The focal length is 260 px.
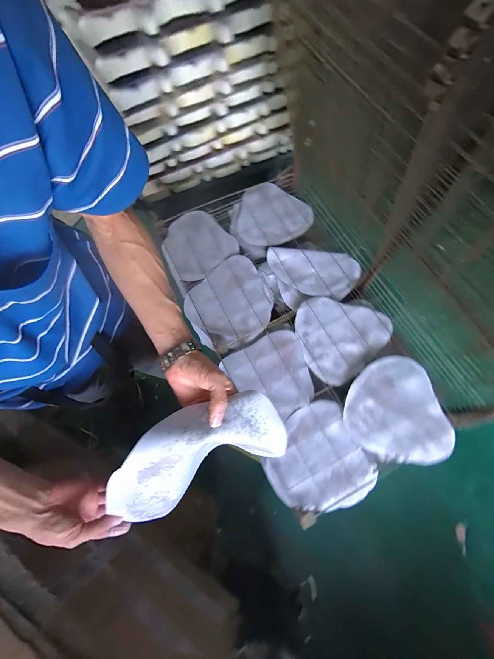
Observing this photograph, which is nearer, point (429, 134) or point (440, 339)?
point (429, 134)

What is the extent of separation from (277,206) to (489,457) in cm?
151.6

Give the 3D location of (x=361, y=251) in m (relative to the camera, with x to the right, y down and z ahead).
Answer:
(0.455, -0.308, 1.027)

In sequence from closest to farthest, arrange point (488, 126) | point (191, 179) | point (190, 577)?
point (488, 126)
point (190, 577)
point (191, 179)

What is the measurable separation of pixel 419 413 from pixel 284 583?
0.944m

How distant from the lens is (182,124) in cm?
119.2

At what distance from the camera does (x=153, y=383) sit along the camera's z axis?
1.331 metres

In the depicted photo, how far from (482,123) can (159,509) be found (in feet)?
2.499

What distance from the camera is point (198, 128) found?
4.124 ft

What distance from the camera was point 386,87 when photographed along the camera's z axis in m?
0.517

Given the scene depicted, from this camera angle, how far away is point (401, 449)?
82.8 centimetres

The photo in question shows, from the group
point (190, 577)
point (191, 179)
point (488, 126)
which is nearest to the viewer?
point (488, 126)

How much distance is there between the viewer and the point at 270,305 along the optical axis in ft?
3.412

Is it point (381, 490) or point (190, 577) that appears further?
point (381, 490)

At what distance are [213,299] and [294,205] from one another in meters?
0.575

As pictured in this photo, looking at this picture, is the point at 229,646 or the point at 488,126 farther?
the point at 229,646

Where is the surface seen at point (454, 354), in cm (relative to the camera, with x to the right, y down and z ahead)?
(67.4, 8.1, 84.3)

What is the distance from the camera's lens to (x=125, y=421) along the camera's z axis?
1.123 metres

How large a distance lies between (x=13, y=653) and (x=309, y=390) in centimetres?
84.4

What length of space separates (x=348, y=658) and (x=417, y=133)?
158.5 centimetres

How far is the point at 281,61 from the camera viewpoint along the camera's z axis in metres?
1.162

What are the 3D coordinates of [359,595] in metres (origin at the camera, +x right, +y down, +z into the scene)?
(0.468, 1.106, 1.078)

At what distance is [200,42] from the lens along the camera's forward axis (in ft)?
3.276
